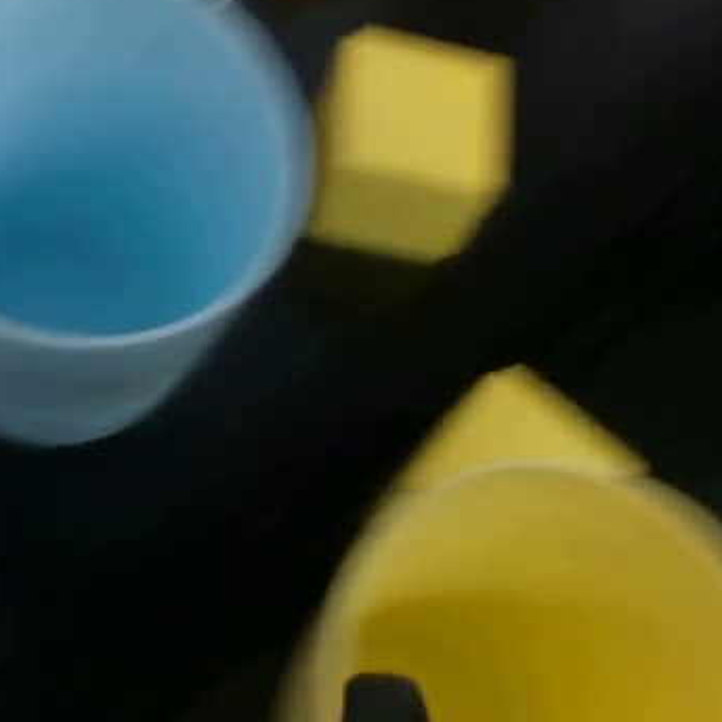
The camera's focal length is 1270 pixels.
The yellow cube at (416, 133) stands 1.6 inches high.
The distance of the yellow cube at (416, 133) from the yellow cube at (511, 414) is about 2.9 inches.
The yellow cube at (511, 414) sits 11.2 inches from the camera.
